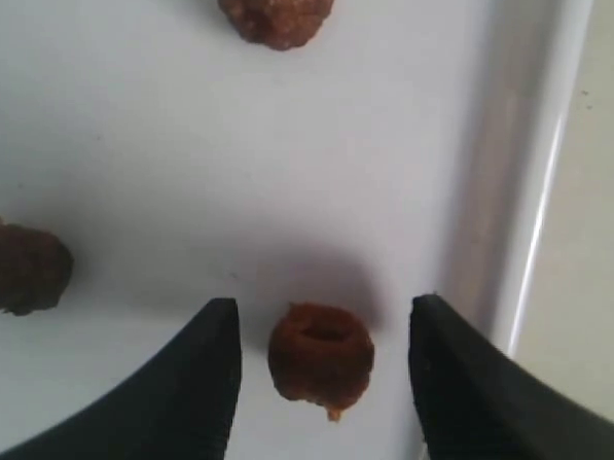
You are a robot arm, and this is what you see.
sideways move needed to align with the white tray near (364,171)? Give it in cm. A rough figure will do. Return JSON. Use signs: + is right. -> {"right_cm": 1}
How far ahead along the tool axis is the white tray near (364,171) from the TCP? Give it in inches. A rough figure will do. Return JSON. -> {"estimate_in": 1}
